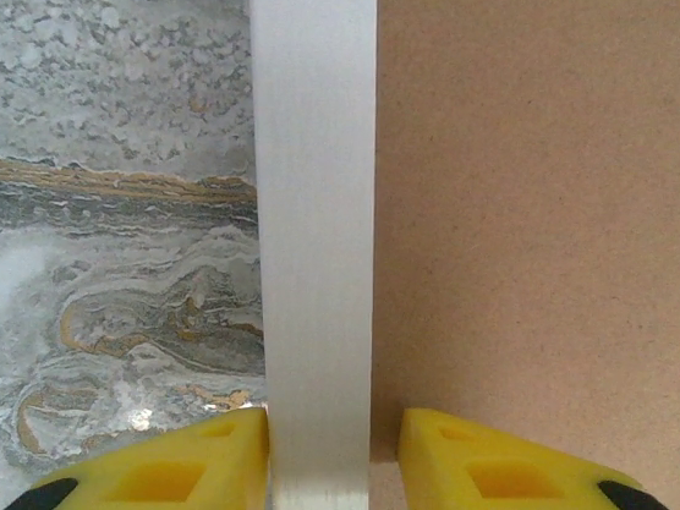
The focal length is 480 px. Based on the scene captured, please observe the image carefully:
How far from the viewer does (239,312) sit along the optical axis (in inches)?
4.06

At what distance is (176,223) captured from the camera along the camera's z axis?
0.10m

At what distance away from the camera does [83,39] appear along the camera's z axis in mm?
86

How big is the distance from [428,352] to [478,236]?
0.03m

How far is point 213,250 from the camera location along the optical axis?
0.324ft

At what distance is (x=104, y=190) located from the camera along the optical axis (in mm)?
93

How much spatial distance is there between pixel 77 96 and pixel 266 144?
4.1cm

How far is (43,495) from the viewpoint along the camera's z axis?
0.194 feet

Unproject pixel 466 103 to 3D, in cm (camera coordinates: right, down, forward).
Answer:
(2.4, -2.9, 9.3)

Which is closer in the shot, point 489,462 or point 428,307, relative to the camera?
point 489,462

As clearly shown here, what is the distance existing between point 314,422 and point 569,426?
2.56 inches

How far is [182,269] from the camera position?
3.90 inches

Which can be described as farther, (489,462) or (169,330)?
(169,330)

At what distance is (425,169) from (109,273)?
67 millimetres

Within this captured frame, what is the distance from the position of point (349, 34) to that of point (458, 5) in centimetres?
2.8

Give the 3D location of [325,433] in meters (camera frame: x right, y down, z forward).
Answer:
(-0.003, 0.033, 0.090)

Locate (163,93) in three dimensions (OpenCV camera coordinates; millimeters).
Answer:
(-34, -31, 90)

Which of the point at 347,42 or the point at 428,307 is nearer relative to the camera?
the point at 347,42

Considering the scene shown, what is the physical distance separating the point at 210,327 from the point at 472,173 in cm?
6.3

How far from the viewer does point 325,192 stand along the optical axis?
0.08 metres

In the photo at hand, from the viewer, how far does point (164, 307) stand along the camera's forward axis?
0.329 ft
